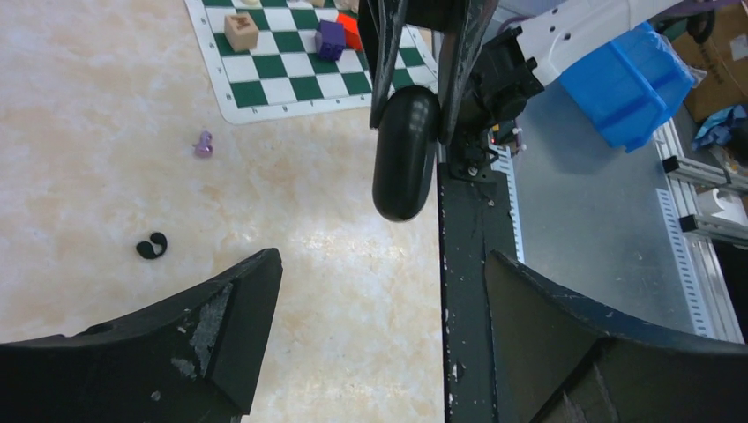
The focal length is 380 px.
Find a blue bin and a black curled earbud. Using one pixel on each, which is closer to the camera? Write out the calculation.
Blue bin: pixel (631, 84), depth ≈ 62.0 cm
Black curled earbud: pixel (152, 247), depth ≈ 35.6 cm
Compare the depths: 35.6 < 62.0
Closer: black curled earbud
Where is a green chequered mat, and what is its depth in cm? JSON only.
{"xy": [291, 66], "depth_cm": 49.7}
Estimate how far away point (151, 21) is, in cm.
44.4
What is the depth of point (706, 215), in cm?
75.6
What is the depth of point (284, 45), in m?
0.503
